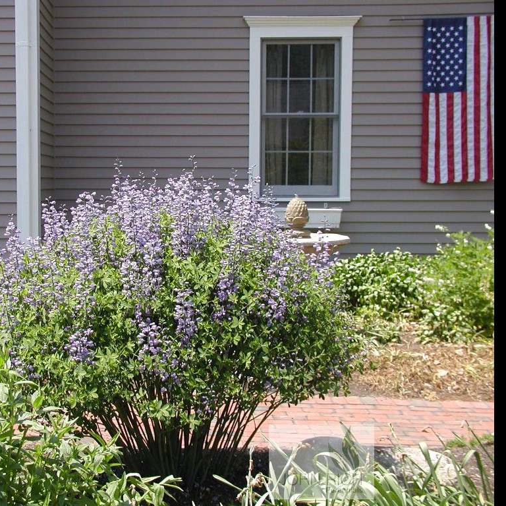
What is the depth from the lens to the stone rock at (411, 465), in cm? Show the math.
Opposite edges: (374, 459), (455, 468)
True size across the line of sight ≈ 39.4 cm
Size in pixels = √((455 - 374)² + (468 - 459)²) = 81 px
Focal length ≈ 780 px
Depth = focal length × true size / size in pixels = 780 × 39.4 / 81 = 379.4 cm
